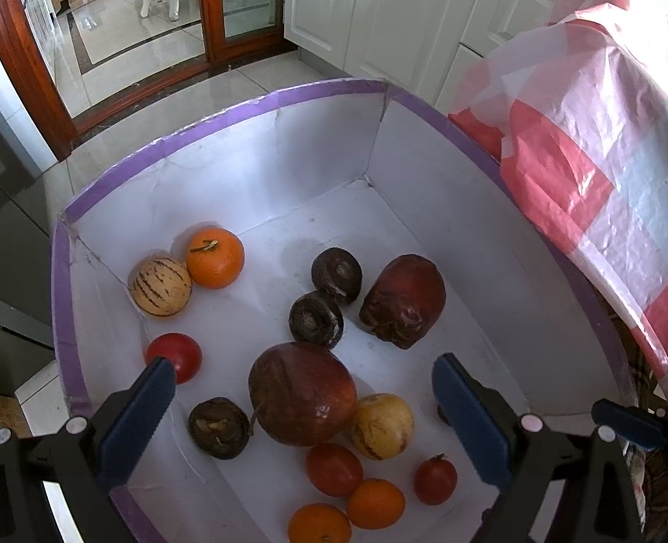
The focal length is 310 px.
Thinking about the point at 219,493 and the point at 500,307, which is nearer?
the point at 219,493

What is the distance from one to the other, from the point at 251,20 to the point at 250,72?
29.2cm

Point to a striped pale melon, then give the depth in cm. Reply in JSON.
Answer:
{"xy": [162, 287], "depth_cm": 18.3}

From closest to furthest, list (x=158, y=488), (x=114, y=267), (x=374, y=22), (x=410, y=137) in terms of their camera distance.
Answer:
(x=158, y=488) < (x=114, y=267) < (x=410, y=137) < (x=374, y=22)

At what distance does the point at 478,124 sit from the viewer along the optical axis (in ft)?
0.512

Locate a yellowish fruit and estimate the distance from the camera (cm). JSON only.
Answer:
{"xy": [381, 425], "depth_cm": 16.8}

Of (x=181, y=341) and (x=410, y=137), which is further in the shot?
(x=410, y=137)

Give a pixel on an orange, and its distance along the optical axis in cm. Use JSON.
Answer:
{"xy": [215, 258], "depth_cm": 20.4}

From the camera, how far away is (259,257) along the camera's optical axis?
0.244 m

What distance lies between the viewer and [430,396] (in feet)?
0.716

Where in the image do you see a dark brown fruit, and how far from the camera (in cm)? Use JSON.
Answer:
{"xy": [219, 427], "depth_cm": 16.7}

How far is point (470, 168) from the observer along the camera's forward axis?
0.187 meters

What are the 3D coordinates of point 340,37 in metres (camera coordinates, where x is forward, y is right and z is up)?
(0.871, 0.045, 0.812)

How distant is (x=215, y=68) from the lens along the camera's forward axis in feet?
3.594

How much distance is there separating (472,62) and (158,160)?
2.563ft

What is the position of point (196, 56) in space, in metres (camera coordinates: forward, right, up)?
(1.115, -0.620, 1.020)

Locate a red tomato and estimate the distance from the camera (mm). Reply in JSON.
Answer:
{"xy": [177, 356], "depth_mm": 176}

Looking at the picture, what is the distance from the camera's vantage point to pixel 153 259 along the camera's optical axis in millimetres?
195

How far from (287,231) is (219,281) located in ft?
0.243

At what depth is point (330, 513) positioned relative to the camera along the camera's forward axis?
0.505 feet

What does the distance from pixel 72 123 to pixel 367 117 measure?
130.4cm

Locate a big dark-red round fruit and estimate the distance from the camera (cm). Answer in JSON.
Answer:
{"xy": [301, 394], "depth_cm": 15.2}

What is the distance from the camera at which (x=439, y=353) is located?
0.234m
